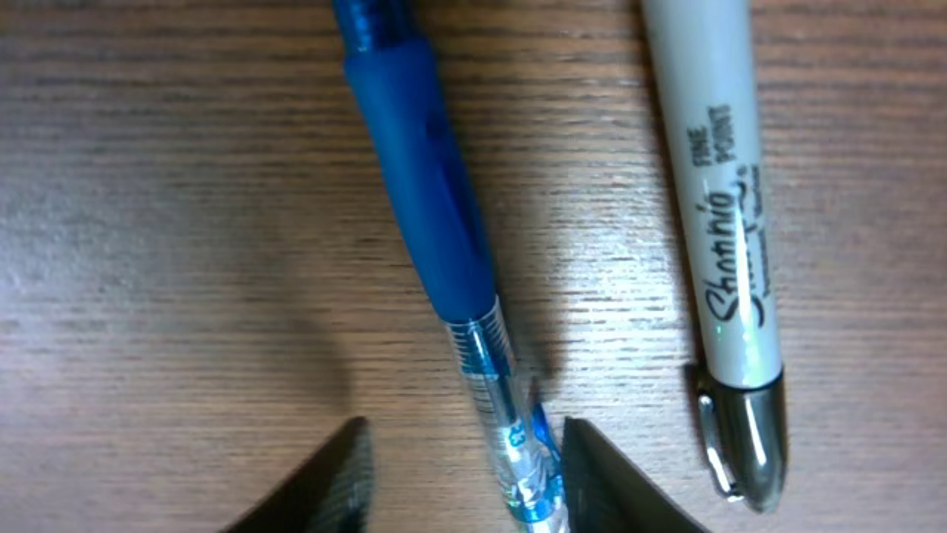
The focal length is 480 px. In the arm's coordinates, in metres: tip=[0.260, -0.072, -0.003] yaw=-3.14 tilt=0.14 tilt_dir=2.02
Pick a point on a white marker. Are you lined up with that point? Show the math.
White marker: at (699, 28)
Going straight down, the gripper lands at: (466, 406)
Offset right in the picture ≈ 0.027 m
Offset up in the picture ≈ 0.073 m
Picture right, in the arm's axes = (cos(yaw), sin(yaw)) = (cos(-3.14), sin(-3.14)) = (-1.000, -0.002)
Picture up, in the arm's axes = (-sin(yaw), cos(yaw)) = (0.002, -1.000)
Move = offset right * picture right + offset up * picture up = 0.027 * (-1.000, -0.002) + 0.073 * (0.002, -1.000) = (-0.027, -0.073) m
Goal = tip + move = (0.260, -0.072) + (-0.027, -0.073) = (0.233, -0.145) m
Length of the move = sqrt((-0.027)^2 + (-0.073)^2) = 0.078 m
Lined up (within 0.02 m)? 0.078 >= 0.02, so no
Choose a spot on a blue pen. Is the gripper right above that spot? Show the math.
Blue pen: at (389, 54)
Going straight down, the gripper lands at: (466, 406)
Offset right in the picture ≈ -0.009 m
Offset up in the picture ≈ 0.071 m
Picture right, in the arm's axes = (cos(yaw), sin(yaw)) = (cos(-3.14), sin(-3.14)) = (-1.000, -0.002)
Picture up, in the arm's axes = (-sin(yaw), cos(yaw)) = (0.002, -1.000)
Move = offset right * picture right + offset up * picture up = -0.009 * (-1.000, -0.002) + 0.071 * (0.002, -1.000) = (0.009, -0.071) m
Goal = tip + move = (0.260, -0.072) + (0.009, -0.071) = (0.269, -0.143) m
Length of the move = sqrt(0.009^2 + (-0.071)^2) = 0.072 m
Lined up (within 0.02 m)? 0.072 >= 0.02, so no
